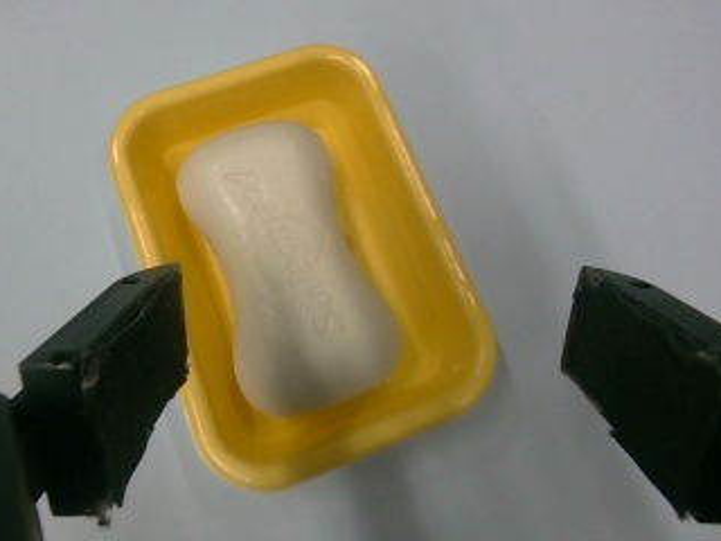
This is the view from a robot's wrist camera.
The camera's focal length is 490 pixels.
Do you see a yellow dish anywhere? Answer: yes
